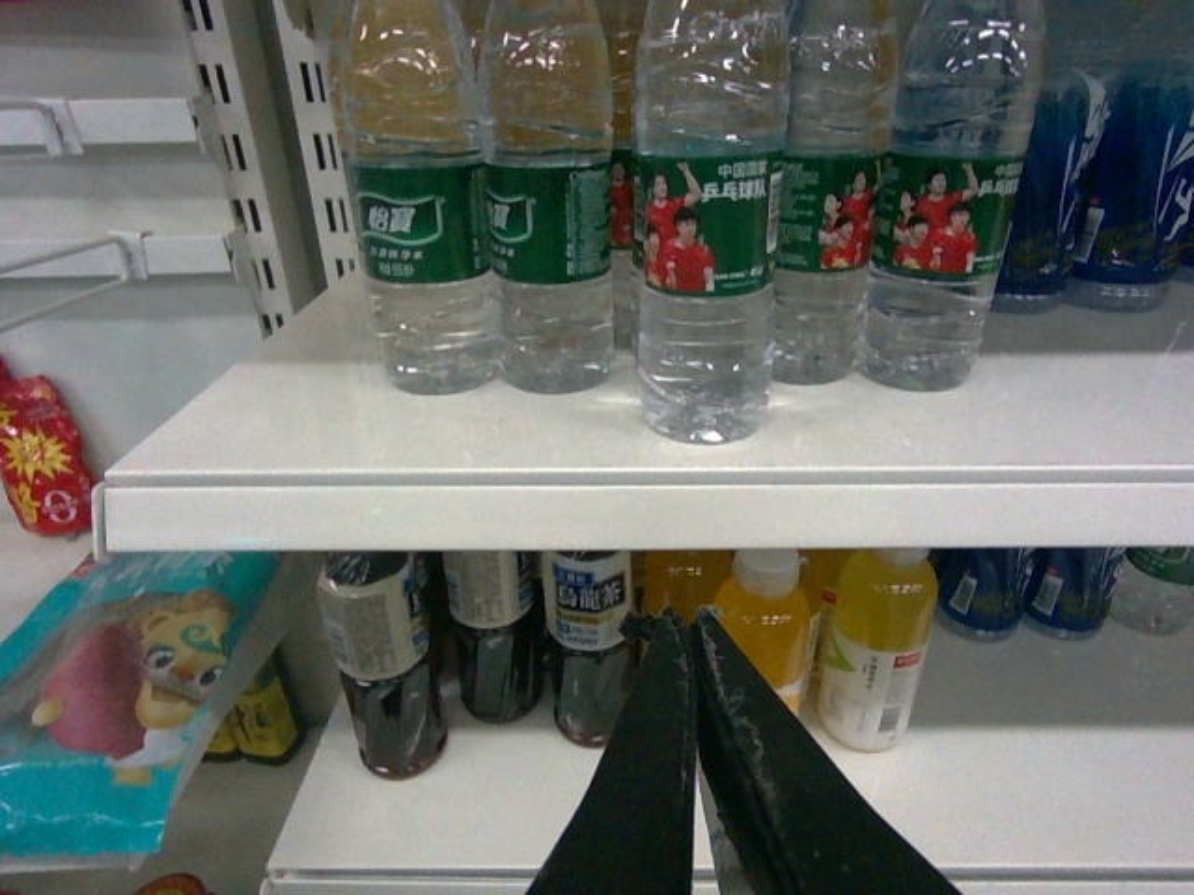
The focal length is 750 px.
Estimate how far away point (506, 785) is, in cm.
53.9
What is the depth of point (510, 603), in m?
0.53
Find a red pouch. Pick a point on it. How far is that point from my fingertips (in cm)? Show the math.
Where the fingertips would meet: at (677, 629), depth ≈ 10.1 cm
Red pouch: at (47, 474), depth ≈ 70.2 cm
Ahead = object depth - fingertip depth = 70.2 - 10.1 = 60.1 cm
Right of the fingertips ≈ -54.3 cm
Down from the fingertips ≈ -0.9 cm
Total distance = √(ahead² + right² + down²) = √(60.1² + (-54.3)² + (-0.9)²) = 81.0 cm
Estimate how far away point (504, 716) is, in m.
0.58
